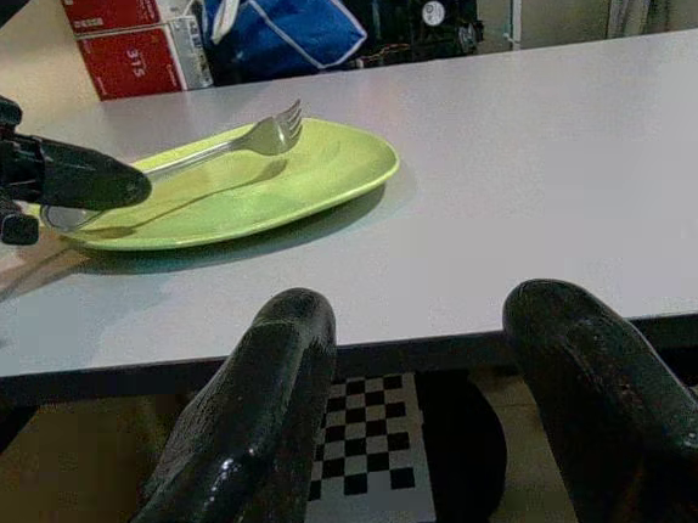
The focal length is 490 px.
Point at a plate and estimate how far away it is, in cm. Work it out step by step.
Position in the image: (245, 192)
Edge pixels: (97, 249), (380, 139)
Size in the image = √((380 − 97)² + (249 − 139)²) = 304 px
Physical size ≈ 18.5 cm
Depth = focal length × physical size / size in the image = 490 × 18.5 / 304 = 29.8 cm
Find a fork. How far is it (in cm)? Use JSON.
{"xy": [274, 136], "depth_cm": 33.9}
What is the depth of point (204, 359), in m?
0.179
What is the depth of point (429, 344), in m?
0.175
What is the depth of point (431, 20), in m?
1.016
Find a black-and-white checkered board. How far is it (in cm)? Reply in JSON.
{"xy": [371, 472], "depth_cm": 65.1}
